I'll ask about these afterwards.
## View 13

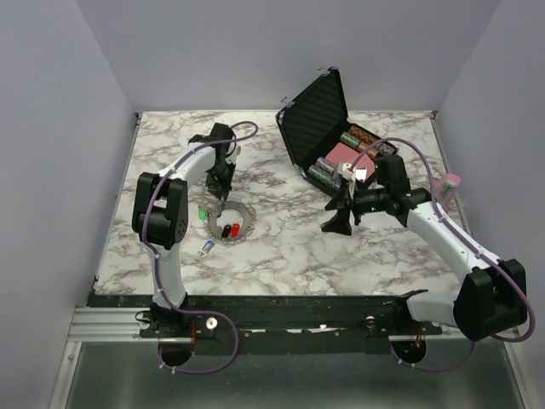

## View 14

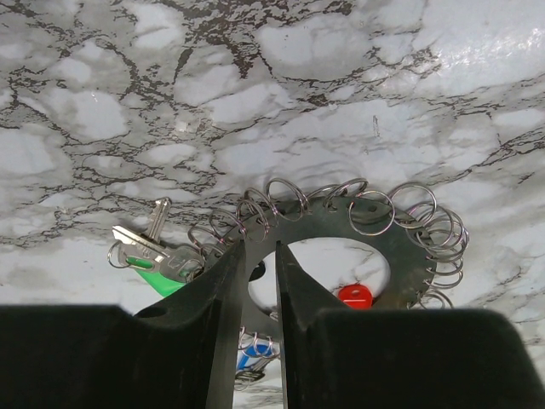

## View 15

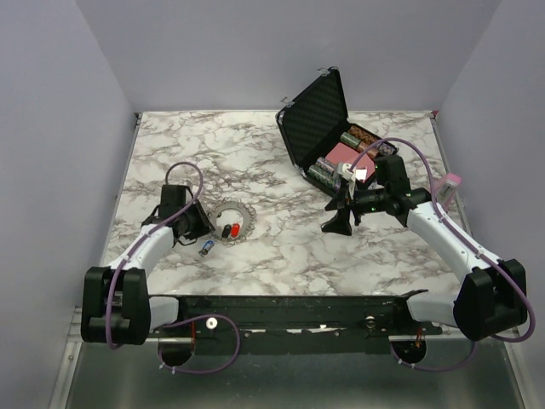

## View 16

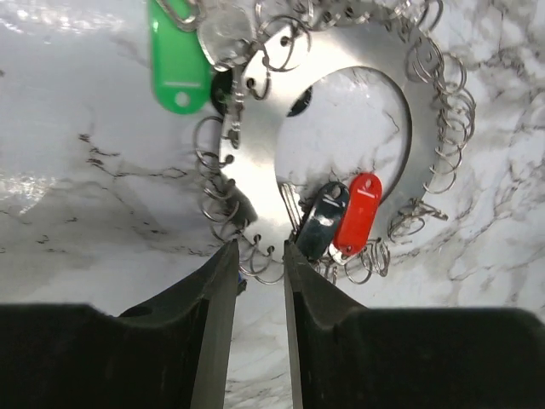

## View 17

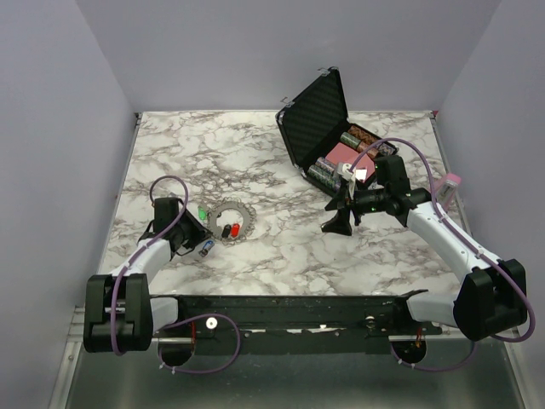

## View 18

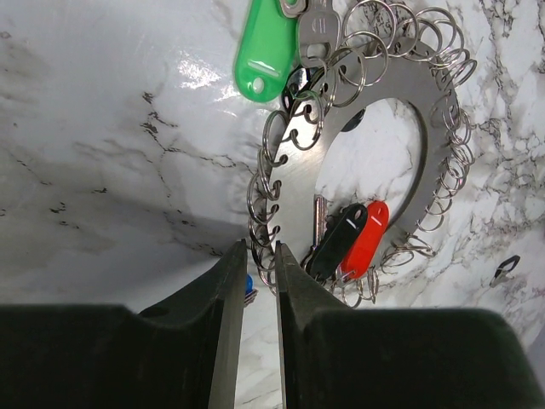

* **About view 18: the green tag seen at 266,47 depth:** 12cm
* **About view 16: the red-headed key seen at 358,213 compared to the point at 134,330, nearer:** the point at 134,330
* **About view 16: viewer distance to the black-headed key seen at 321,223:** 18cm
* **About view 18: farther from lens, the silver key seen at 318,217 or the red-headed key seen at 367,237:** the red-headed key
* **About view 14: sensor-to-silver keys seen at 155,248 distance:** 18cm
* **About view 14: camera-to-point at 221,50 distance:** 12cm
